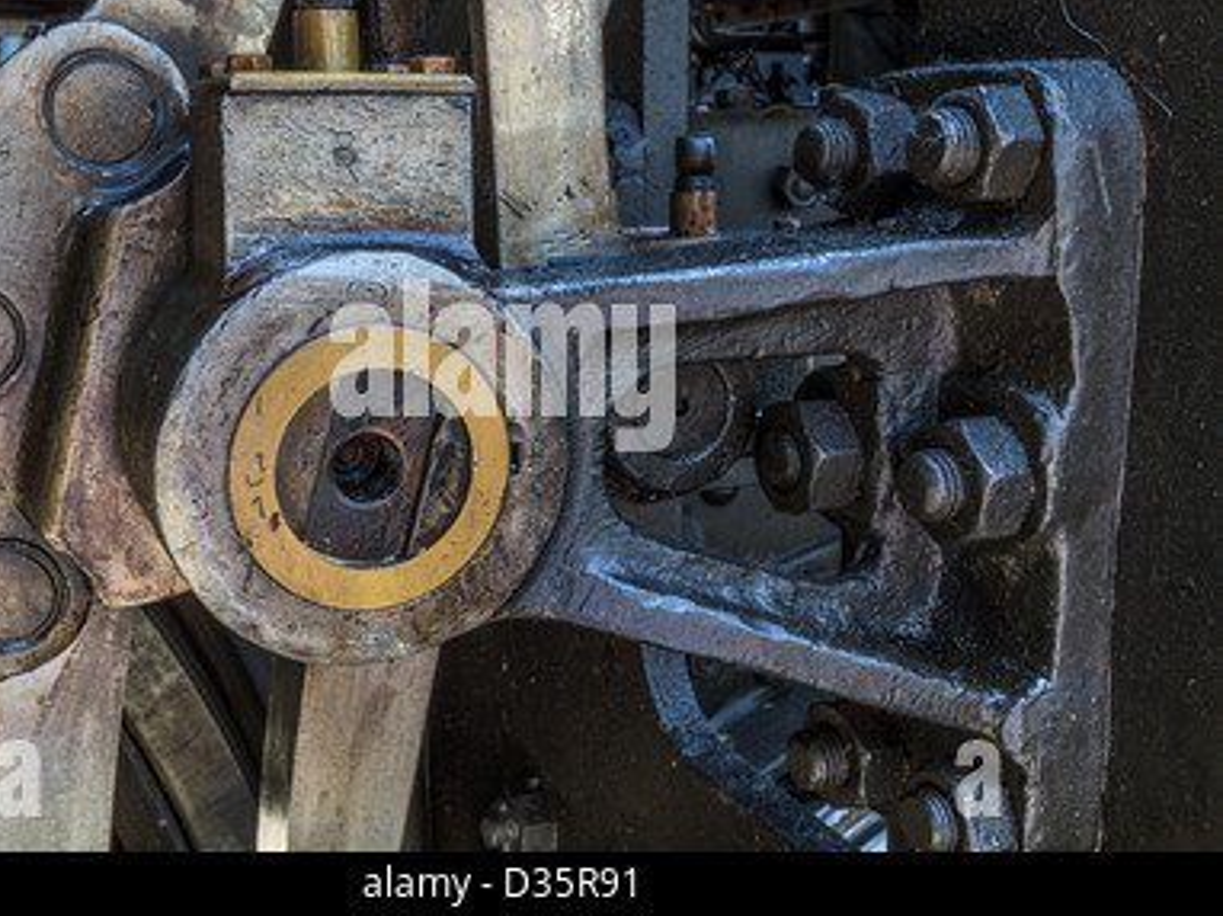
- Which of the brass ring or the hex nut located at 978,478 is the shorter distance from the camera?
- I'd say the brass ring.
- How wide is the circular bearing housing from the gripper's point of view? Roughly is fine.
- The circular bearing housing: about 0.2 m.
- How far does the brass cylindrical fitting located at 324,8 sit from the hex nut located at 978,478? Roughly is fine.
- Estimated: 0.5 m.
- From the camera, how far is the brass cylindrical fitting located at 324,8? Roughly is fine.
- Roughly 1.4 m from the viewpoint.
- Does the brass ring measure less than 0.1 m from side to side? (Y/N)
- N
